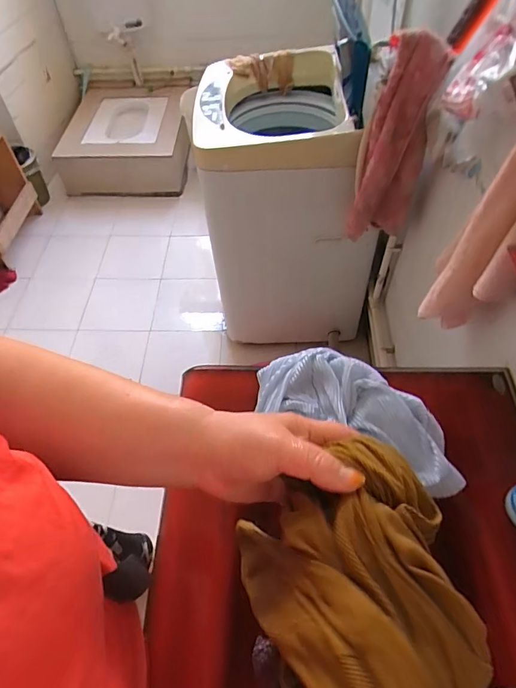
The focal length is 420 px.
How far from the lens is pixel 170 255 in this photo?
2081mm

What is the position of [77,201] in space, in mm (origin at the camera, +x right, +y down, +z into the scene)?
(-967, -765, 2253)

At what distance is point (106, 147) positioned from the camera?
2.087m

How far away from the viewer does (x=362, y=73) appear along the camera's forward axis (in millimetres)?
865

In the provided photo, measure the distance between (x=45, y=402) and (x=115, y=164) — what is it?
209.9cm

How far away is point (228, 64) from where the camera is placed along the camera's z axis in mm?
1169

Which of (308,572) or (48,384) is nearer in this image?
(308,572)

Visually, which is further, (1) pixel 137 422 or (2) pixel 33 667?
(1) pixel 137 422

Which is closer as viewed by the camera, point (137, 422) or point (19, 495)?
point (19, 495)

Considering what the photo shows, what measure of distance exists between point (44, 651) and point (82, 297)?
1991 millimetres

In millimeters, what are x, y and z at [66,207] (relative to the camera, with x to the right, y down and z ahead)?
(-1035, -737, 2275)

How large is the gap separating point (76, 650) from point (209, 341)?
155.8 cm

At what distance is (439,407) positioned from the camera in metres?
0.626

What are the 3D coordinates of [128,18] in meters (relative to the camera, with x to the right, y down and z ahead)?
(-0.614, -1.544, 1.991)

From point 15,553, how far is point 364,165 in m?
0.929

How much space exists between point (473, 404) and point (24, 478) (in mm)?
598

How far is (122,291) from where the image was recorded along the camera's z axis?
1.976 metres

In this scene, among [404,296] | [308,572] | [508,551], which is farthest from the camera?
[404,296]

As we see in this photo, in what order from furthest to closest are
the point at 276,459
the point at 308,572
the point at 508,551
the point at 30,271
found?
the point at 30,271 → the point at 508,551 → the point at 276,459 → the point at 308,572

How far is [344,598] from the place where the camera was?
236 mm

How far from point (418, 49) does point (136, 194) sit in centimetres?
177.4

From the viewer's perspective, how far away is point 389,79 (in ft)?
2.522

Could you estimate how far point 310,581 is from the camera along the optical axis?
0.835ft
